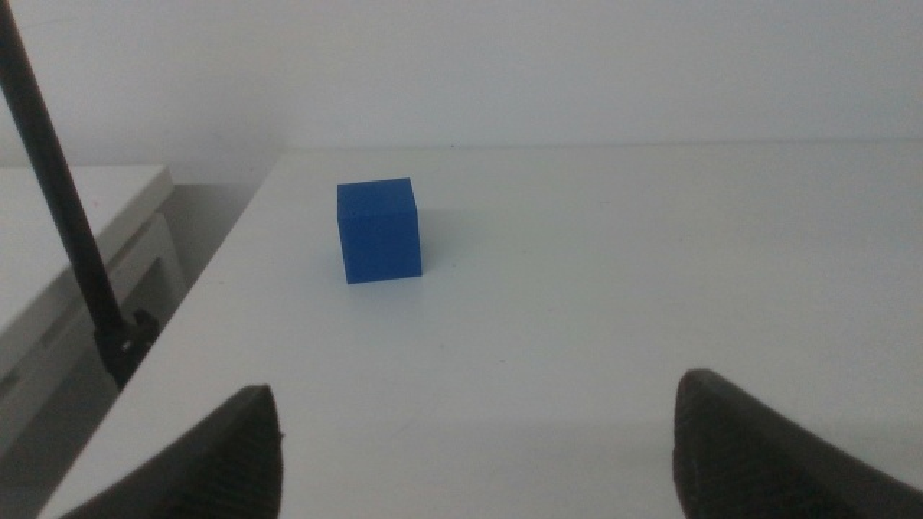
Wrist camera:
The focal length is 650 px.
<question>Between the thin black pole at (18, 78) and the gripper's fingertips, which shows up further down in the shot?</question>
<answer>the gripper's fingertips</answer>
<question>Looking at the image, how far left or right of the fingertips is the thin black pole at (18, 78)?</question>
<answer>left by 10.8 inches</answer>
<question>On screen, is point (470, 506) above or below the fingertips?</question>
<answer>below</answer>
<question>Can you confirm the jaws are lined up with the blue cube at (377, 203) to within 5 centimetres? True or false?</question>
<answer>false</answer>
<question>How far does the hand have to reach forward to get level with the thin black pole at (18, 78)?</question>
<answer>12.2 inches</answer>
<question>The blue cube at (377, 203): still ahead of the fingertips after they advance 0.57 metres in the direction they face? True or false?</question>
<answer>false</answer>
